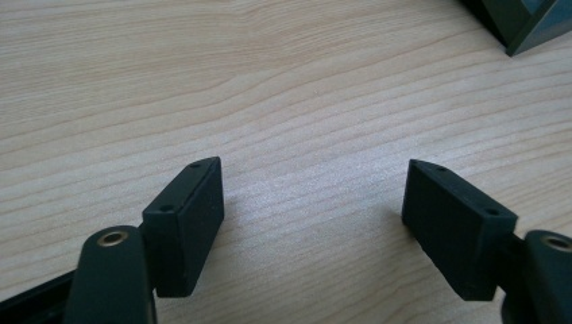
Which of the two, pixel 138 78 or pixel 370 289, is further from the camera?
pixel 138 78

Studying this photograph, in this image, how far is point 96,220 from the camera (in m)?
0.106

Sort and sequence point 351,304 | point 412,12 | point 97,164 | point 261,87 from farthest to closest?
point 412,12 > point 261,87 > point 97,164 > point 351,304

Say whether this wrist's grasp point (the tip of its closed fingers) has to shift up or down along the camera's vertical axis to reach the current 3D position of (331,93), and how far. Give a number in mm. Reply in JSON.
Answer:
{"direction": "up", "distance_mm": 39}

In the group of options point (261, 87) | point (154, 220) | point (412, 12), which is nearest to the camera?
point (154, 220)

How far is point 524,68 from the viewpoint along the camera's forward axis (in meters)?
0.145

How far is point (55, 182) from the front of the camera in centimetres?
11.3

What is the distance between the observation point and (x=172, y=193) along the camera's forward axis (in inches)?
2.84

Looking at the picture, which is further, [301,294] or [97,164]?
[97,164]

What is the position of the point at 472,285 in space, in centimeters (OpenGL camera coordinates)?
(4.0, -2.7, -6.3)

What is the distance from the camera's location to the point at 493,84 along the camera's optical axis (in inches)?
5.49

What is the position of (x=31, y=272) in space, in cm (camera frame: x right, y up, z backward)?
(-8.5, -3.7, -9.7)

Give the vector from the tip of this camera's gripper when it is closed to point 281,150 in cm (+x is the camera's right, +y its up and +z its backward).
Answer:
(-1.2, 1.2, -0.8)

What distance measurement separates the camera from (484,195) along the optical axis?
0.066 meters

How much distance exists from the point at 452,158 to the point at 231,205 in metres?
0.091

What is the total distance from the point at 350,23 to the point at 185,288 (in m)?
0.153

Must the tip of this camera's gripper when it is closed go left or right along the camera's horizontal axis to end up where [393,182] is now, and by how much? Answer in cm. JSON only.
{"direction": "right", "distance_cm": 3.2}

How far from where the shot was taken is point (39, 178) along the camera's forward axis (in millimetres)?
114

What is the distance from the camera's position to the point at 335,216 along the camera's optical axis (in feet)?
0.353

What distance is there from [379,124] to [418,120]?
18 mm

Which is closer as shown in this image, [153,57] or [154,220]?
[154,220]

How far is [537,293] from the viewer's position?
48 mm

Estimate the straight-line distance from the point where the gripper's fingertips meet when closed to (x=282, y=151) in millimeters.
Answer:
18

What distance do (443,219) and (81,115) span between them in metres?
0.146

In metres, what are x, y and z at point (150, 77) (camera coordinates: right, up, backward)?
(-0.065, 0.041, -0.140)

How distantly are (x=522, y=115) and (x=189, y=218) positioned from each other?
0.147m
